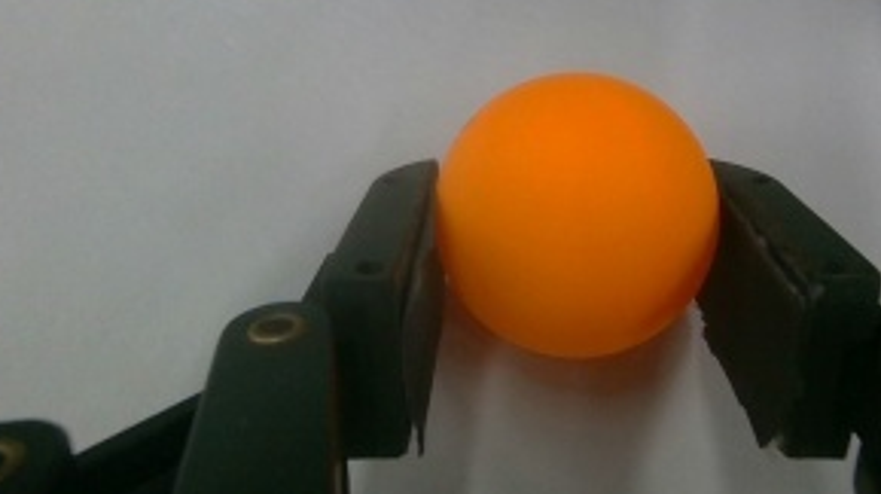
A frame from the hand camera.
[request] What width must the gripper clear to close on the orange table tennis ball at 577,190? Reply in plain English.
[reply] Probably around 3.4 cm.
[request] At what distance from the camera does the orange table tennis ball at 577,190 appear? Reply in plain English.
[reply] It's roughly 7.0 cm from the lens.
